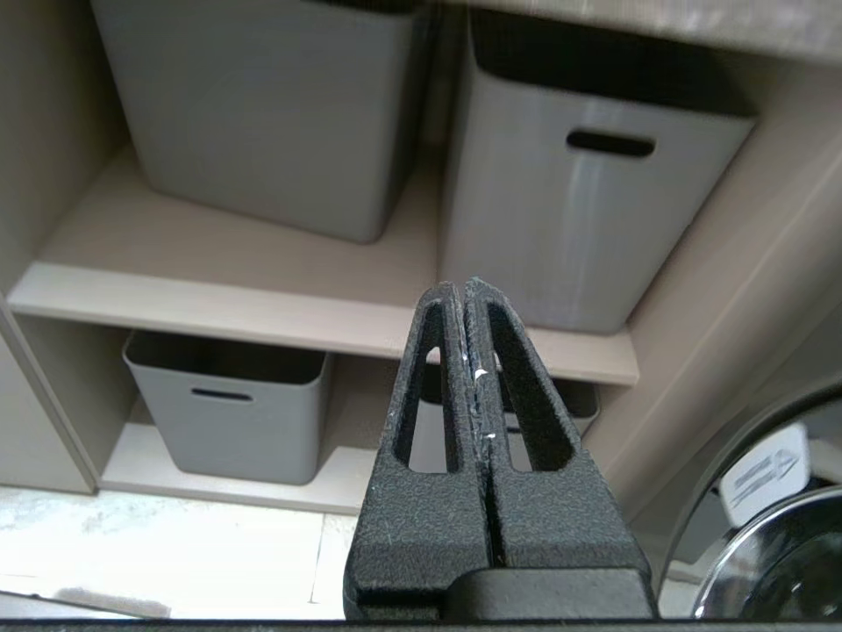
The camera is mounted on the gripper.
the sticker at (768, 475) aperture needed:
4cm
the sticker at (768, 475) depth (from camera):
42cm
